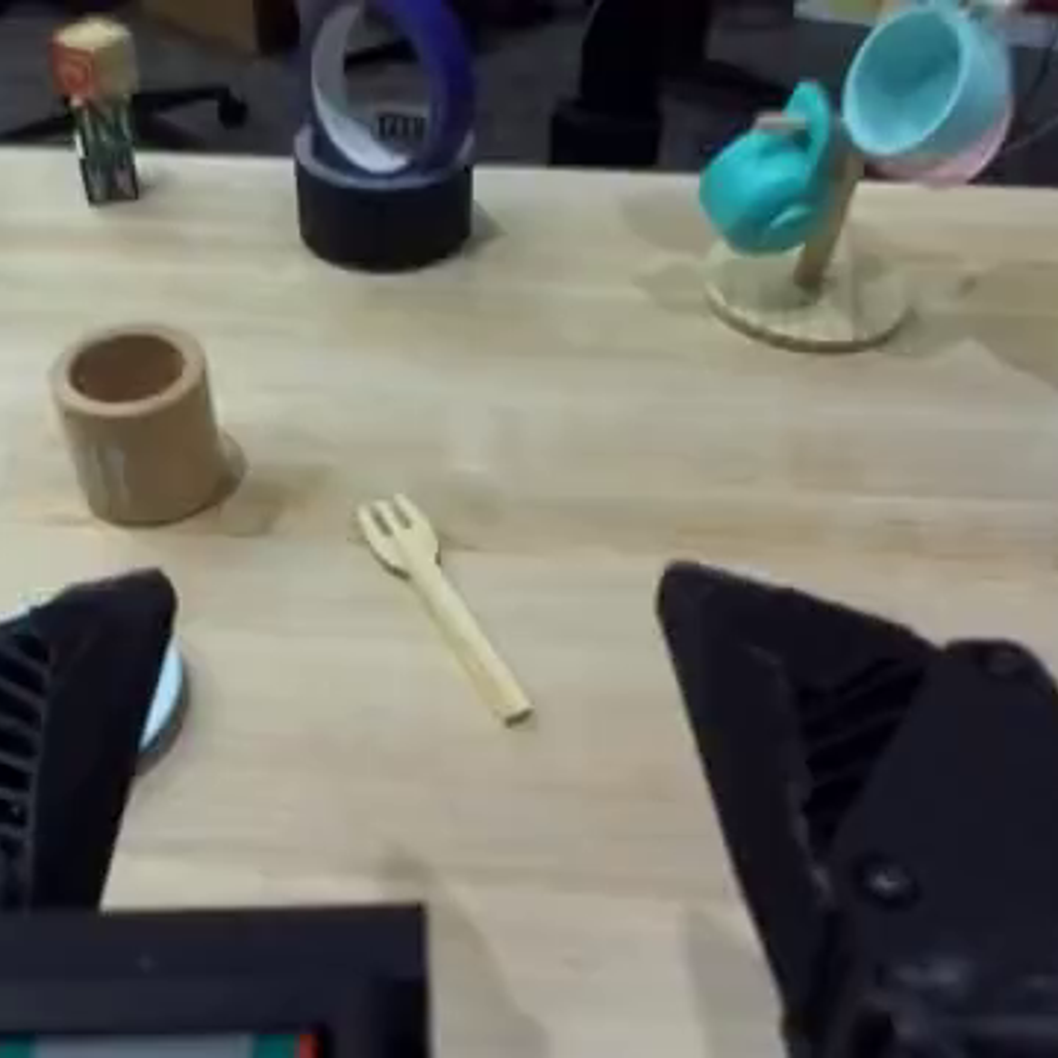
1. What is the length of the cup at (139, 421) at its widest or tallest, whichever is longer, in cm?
7.8 cm
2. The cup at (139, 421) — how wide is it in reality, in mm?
54 mm
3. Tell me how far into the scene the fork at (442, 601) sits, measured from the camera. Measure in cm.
39.3 cm
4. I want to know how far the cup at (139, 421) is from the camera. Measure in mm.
389 mm
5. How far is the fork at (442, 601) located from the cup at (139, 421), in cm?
12.7 cm
